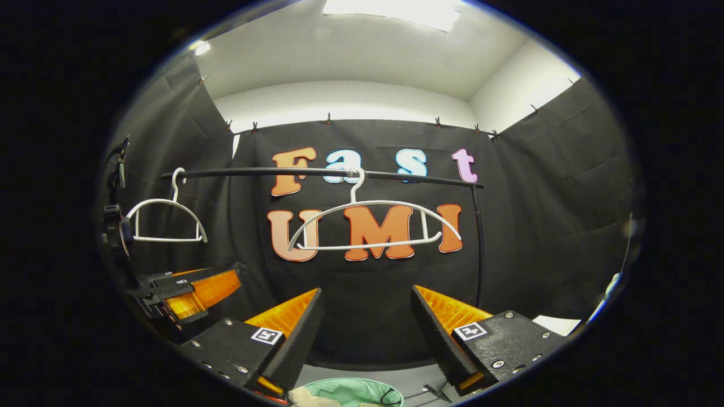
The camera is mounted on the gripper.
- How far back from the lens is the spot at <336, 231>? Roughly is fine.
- 1011 millimetres
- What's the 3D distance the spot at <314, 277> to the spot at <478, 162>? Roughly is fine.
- 1441 millimetres
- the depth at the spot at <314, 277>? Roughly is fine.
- 928 millimetres
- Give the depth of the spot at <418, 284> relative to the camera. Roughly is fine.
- 934 millimetres
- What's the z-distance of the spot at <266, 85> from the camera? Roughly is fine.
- 1453 millimetres
